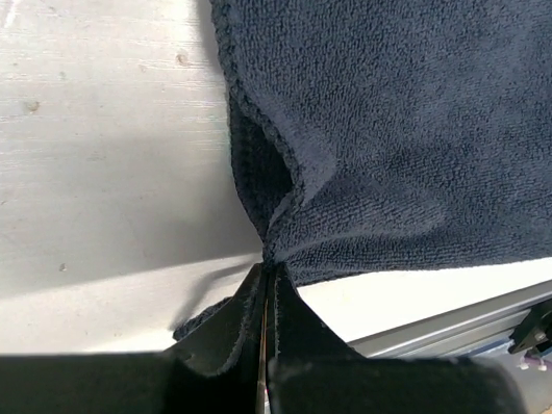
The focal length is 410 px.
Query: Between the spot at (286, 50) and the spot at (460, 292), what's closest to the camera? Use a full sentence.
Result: Between the spot at (286, 50) and the spot at (460, 292), the one closer to the camera is the spot at (286, 50).
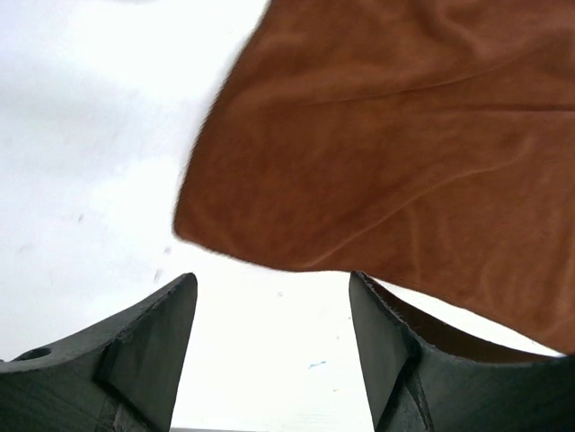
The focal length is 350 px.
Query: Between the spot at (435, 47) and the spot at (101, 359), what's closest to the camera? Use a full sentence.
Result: Between the spot at (435, 47) and the spot at (101, 359), the one closer to the camera is the spot at (101, 359).
